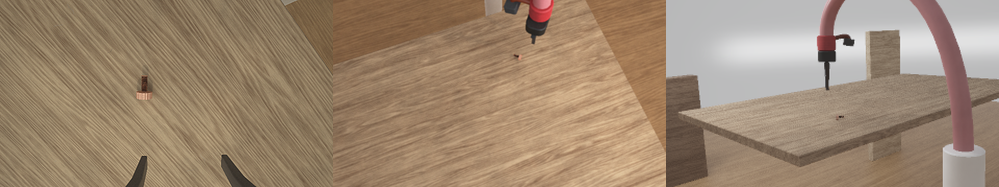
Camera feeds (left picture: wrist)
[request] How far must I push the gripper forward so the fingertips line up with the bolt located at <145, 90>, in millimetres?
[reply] 98 mm.
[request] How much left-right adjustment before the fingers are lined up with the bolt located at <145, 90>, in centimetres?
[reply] 4 cm to the left.
